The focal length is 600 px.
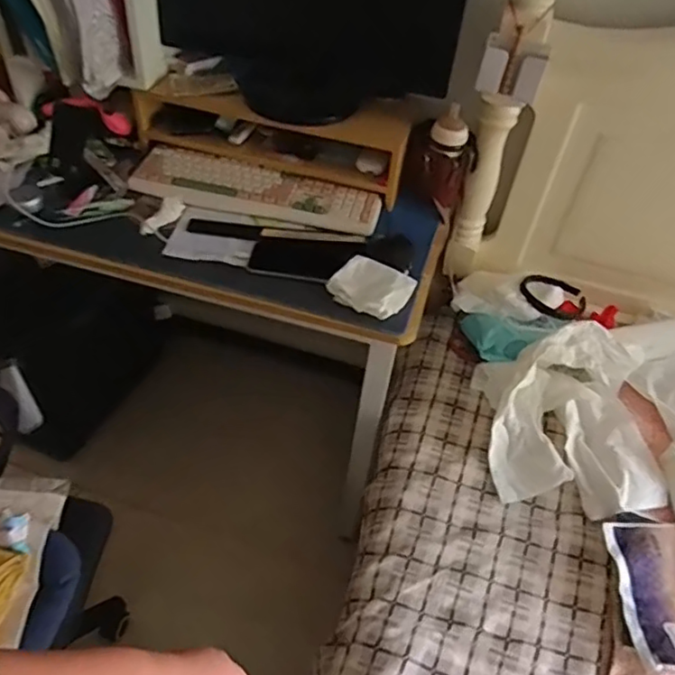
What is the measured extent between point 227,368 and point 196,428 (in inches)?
6.82

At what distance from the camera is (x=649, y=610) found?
818mm

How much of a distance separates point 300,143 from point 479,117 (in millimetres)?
315

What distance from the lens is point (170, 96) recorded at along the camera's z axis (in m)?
1.011

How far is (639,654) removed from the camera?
2.589 ft

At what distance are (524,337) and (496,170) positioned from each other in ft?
1.010

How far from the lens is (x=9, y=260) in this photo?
1.240m

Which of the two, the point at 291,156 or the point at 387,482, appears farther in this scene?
the point at 291,156

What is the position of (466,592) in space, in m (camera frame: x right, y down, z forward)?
(0.181, 0.358, 0.844)

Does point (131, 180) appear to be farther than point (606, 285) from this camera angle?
No

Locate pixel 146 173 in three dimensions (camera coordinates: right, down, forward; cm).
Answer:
(-33.3, -28.6, 104.7)

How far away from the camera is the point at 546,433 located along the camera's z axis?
103.5cm

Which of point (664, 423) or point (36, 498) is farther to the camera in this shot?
point (664, 423)

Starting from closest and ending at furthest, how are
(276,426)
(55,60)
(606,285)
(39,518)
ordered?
(39,518) < (55,60) < (606,285) < (276,426)

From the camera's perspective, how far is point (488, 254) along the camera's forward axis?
1235mm

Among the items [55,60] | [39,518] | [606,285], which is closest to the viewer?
[39,518]

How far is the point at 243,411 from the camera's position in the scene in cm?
157.0

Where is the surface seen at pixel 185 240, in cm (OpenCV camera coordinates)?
(-24.5, -15.6, 96.9)

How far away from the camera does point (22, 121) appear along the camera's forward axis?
41.50 inches

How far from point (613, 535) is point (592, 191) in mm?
596

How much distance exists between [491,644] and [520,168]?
793 millimetres

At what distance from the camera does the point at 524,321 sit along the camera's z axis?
3.627ft

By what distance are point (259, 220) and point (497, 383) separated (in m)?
0.505
